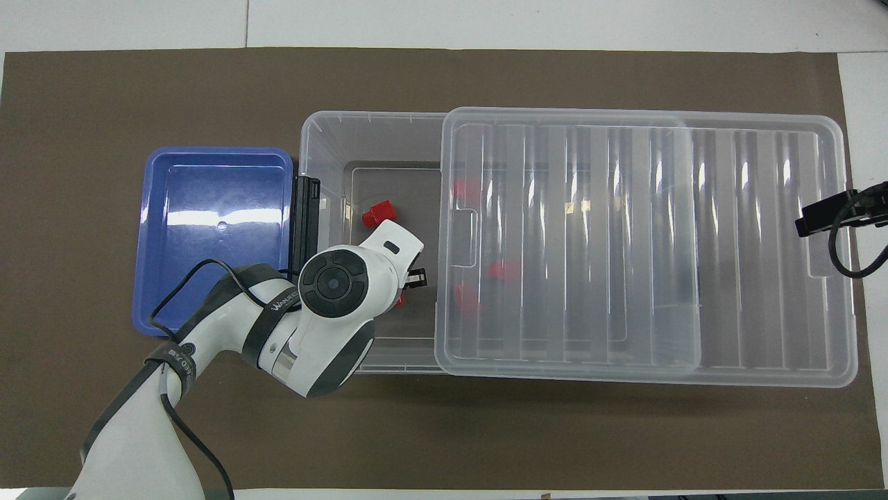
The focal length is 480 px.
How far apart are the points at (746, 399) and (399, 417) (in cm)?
60.5
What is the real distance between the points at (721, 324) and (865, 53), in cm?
67.0
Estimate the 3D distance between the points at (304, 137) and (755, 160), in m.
0.661
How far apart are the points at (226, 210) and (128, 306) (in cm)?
23.5
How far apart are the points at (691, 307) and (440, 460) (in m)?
0.474
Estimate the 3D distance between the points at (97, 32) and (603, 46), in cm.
97.4
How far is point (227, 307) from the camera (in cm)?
49.5
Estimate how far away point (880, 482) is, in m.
0.811
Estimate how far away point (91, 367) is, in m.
0.836
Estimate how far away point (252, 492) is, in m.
0.812
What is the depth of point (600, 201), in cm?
69.1
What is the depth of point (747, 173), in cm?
69.9
